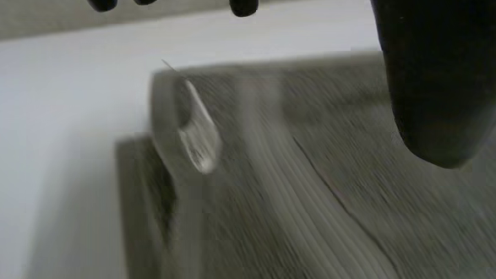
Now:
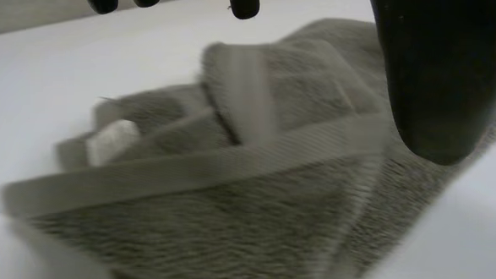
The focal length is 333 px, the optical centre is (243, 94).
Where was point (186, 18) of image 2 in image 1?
[328, 16]
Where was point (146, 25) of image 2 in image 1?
[291, 21]
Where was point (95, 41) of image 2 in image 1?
[249, 31]
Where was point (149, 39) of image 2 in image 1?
[299, 34]
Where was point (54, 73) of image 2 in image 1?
[224, 58]
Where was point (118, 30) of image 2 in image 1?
[267, 22]
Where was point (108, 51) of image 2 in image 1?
[265, 43]
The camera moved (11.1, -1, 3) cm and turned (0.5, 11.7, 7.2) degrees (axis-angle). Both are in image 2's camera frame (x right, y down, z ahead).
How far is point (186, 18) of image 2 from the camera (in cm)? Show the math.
Same point in image 1: (328, 16)
Lens distortion: small
With the camera's turn undone = (328, 16) rotated by (-0.5, -11.7, -7.2) degrees = (248, 16)
Parallax in x = 248 - 186 = 62 px
Pixels from centre = 248 - 243 = 5 px
Depth = (focal length * move right - pixels from centre * move ahead) / parallax = (333 * 11.1 - 5 * 3) / 62 = (3696.3 - 15) / 62 = 3681.3 / 62 = 59.4 cm
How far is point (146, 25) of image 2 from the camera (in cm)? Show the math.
Same point in image 1: (291, 21)
Lens distortion: small
With the camera's turn undone = (291, 21) rotated by (-0.5, -11.7, -7.2) degrees = (214, 23)
Parallax in x = 214 - 146 = 68 px
Pixels from centre = 214 - 243 = -29 px
Depth = (focal length * move right - pixels from centre * move ahead) / parallax = (333 * 11.1 - (-29) * 3) / 68 = (3696.3 - (-87)) / 68 = 3783.3 / 68 = 55.6 cm
